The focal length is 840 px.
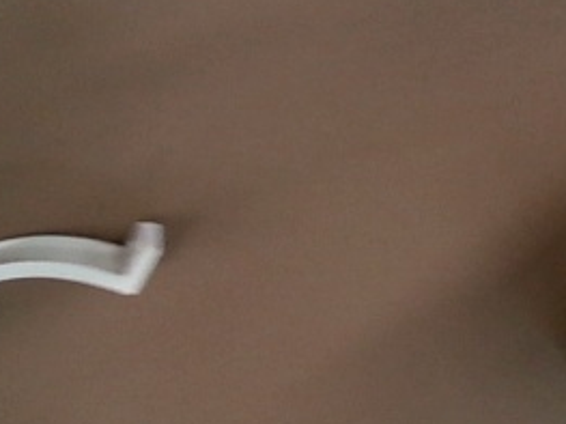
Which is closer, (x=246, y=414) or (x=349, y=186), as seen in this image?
(x=349, y=186)

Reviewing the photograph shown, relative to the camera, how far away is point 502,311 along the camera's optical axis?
447 millimetres

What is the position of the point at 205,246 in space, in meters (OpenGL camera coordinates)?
(-0.035, -0.016, -0.396)

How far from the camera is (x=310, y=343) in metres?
0.43

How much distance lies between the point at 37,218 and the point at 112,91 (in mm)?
66

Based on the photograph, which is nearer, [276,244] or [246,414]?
[276,244]

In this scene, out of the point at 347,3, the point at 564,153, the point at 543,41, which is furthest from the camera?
the point at 564,153

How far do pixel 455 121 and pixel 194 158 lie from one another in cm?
12.5

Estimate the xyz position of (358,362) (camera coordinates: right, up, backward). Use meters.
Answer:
(0.040, -0.079, -0.440)

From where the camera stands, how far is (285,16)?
0.36m

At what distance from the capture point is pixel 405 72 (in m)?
0.38

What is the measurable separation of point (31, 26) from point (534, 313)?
11.58 inches

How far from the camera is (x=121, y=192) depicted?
37.7 centimetres

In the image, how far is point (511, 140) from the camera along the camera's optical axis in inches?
16.03

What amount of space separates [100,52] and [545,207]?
23.4 cm

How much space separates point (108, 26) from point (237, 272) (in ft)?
0.42

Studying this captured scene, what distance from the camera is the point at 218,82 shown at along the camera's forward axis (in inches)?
14.43

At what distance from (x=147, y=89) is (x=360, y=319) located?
0.16m

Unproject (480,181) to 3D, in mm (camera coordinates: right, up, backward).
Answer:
(100, 15, -413)

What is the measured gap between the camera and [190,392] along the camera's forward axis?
1.398 ft

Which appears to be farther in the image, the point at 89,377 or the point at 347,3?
the point at 89,377

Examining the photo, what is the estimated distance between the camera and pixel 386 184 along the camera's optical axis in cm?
40.3

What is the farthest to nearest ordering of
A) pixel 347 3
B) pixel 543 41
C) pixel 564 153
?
pixel 564 153
pixel 543 41
pixel 347 3
